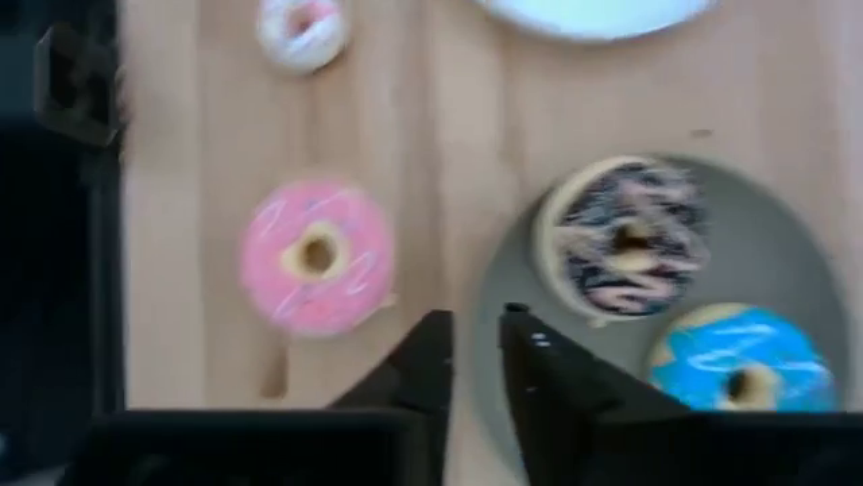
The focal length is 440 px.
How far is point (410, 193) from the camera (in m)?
0.246
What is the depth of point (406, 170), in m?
0.247
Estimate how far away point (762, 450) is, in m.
0.036
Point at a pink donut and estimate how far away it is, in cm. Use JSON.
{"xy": [316, 270], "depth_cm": 23.5}
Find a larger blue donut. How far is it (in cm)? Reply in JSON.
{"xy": [750, 338], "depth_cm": 21.0}
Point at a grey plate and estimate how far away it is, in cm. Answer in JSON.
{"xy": [769, 272], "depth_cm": 23.3}
